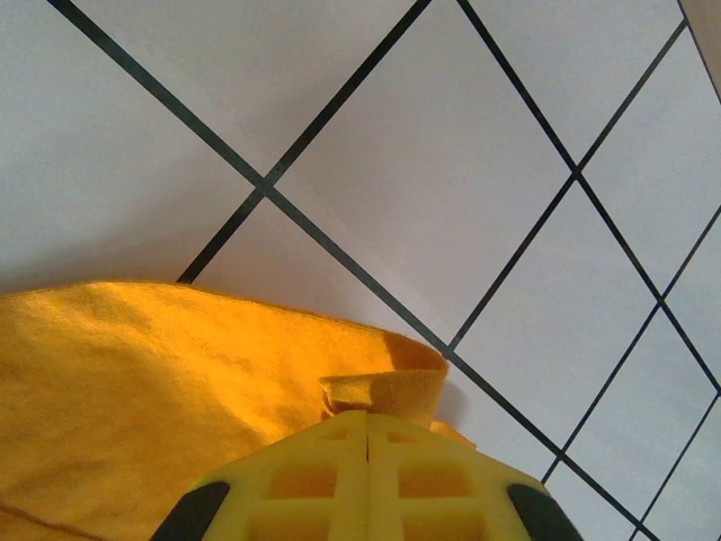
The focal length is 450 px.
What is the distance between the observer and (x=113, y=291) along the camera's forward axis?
0.406 feet

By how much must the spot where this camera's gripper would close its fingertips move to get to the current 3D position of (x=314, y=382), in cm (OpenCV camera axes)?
(-1.6, 0.4, 6.0)

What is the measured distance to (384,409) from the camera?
0.099 metres

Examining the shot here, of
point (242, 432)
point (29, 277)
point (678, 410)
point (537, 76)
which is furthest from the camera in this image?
point (678, 410)

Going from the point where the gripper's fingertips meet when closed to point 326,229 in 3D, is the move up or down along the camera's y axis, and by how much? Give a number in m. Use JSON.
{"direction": "up", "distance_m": 0.049}

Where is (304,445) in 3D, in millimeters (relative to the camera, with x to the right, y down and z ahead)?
(-9, 29, 76)

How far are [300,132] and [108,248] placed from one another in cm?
6.7

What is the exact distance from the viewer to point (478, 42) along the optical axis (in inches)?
6.53

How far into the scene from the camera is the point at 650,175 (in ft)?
0.719

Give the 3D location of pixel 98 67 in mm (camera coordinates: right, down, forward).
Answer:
(-70, -55, 118)

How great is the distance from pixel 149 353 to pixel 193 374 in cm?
1.5

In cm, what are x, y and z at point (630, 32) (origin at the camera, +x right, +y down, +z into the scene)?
(12.2, -10.8, 19.8)

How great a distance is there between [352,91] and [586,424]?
20.1cm

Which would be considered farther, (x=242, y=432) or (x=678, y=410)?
(x=678, y=410)

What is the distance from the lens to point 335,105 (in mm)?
147

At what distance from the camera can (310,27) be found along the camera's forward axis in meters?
0.139

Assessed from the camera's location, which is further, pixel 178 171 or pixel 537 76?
pixel 537 76

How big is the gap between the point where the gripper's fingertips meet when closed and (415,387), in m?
0.020

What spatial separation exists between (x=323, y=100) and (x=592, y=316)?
165 mm

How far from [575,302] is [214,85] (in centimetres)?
18.0

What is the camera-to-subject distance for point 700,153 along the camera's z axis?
0.765ft

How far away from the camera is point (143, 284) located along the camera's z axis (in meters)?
0.126

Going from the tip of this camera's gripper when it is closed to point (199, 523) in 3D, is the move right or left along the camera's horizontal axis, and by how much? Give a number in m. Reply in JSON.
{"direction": "left", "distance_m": 0.021}

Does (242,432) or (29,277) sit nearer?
(29,277)

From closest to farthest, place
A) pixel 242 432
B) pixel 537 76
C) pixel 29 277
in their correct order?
pixel 29 277 → pixel 242 432 → pixel 537 76

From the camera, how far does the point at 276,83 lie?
13.8 centimetres

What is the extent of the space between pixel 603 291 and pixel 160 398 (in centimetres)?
20.1
